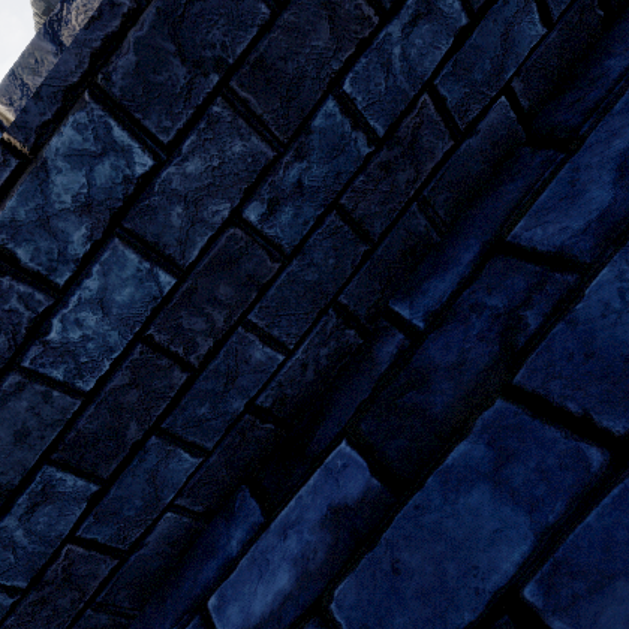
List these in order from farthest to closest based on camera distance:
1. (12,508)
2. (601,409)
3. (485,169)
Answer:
(485,169), (12,508), (601,409)

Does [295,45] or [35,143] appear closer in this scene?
[35,143]

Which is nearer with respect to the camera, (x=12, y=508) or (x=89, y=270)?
(x=89, y=270)

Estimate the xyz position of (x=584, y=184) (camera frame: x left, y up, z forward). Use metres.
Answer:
(-0.65, 0.31, 1.20)

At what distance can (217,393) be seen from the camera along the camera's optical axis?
1281 millimetres

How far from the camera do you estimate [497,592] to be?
0.84 m

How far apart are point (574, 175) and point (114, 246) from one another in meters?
1.11

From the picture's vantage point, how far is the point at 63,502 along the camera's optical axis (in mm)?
1182

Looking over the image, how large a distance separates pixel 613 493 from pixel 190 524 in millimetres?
1110

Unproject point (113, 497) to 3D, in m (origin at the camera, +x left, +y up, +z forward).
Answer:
(0.54, -0.50, 1.24)

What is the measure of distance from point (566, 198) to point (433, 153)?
0.35 m

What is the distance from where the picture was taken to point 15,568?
1181 millimetres

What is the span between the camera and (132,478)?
125 centimetres

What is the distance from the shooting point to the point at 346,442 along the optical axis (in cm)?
127

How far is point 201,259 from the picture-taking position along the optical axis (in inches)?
44.9

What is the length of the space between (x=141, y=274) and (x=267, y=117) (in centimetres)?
45

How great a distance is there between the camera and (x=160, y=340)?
3.81ft

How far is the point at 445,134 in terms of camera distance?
4.37ft

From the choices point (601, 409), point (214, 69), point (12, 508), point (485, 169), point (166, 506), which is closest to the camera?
point (601, 409)

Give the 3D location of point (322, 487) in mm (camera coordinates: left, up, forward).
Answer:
(-20, -459, 1228)

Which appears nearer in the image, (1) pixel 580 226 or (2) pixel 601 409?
(2) pixel 601 409

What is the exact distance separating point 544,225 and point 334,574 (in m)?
0.98

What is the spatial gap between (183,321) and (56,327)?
0.28 metres
